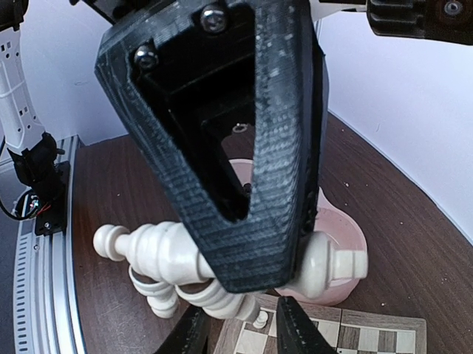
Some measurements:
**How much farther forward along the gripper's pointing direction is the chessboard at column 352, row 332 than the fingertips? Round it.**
9 centimetres

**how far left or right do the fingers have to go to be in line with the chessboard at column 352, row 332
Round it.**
Right: 14 centimetres

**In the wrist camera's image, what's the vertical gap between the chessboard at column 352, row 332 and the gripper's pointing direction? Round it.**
Down: 20 centimetres

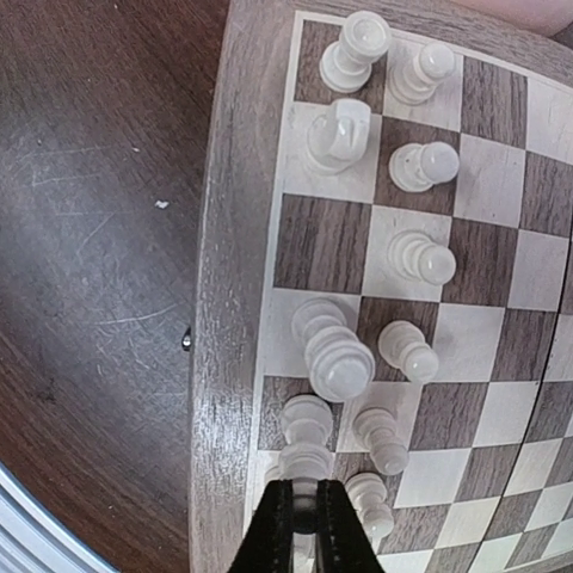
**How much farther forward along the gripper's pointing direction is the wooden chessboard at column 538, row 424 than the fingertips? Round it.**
5 centimetres

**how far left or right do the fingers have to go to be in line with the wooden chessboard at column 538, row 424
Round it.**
Right: 11 centimetres

